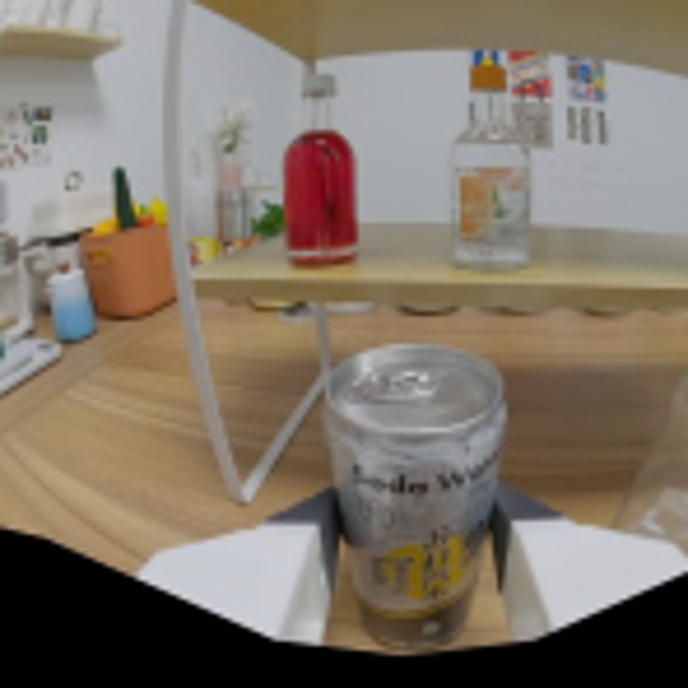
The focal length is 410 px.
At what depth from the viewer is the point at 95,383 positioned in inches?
16.80

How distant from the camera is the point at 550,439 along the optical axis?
0.961 feet

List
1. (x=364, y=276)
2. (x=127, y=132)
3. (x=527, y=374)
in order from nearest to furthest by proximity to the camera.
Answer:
(x=364, y=276) → (x=527, y=374) → (x=127, y=132)

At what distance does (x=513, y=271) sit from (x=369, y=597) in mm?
151

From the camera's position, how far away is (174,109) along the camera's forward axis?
0.162m

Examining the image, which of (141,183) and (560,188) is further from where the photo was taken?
(560,188)

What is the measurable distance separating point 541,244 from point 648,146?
199.3 cm

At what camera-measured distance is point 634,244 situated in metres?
0.226

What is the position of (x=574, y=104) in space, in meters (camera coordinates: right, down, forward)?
(1.066, -1.122, 1.448)

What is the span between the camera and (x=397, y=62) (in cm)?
161.9

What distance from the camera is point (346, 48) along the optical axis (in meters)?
0.275

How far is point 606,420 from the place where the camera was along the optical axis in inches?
11.75

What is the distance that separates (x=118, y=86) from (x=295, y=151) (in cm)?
107.4

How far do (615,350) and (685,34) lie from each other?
37.4 cm

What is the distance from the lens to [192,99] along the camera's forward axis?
1.155 metres

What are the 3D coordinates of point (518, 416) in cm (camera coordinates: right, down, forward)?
(15.0, 6.7, 33.1)

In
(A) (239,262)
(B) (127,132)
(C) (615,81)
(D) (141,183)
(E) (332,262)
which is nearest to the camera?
(E) (332,262)

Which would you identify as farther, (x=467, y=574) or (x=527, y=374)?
(x=527, y=374)

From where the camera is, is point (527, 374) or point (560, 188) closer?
point (527, 374)

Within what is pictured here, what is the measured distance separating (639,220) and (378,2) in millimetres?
2044

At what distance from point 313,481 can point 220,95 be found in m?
1.522

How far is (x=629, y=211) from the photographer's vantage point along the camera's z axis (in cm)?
156.8

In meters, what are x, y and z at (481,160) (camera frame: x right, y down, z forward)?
(0.058, -0.079, 0.155)
